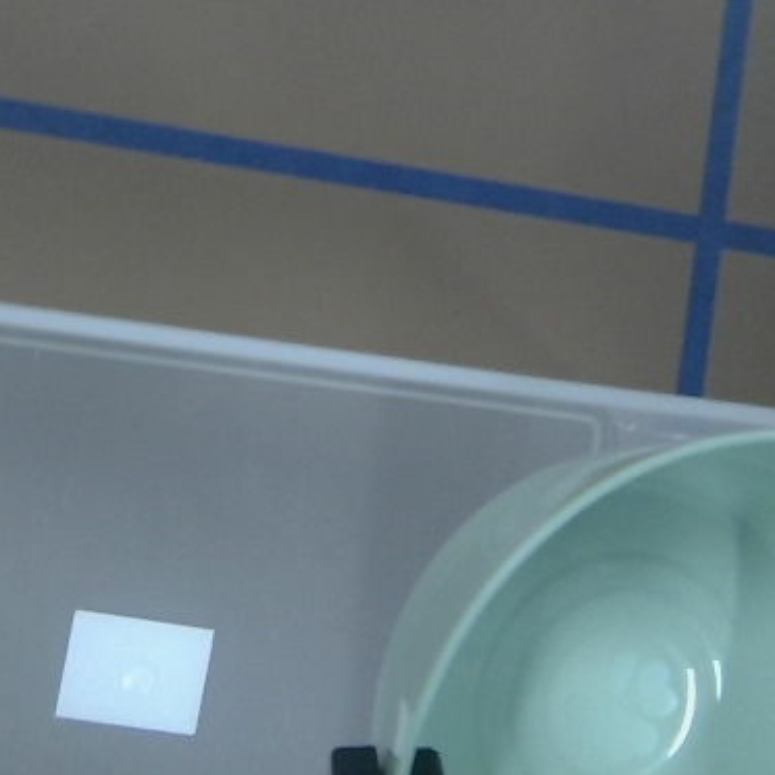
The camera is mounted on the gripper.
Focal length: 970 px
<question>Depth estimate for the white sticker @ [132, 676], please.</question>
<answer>31.3 cm</answer>
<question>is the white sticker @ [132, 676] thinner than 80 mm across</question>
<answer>yes</answer>
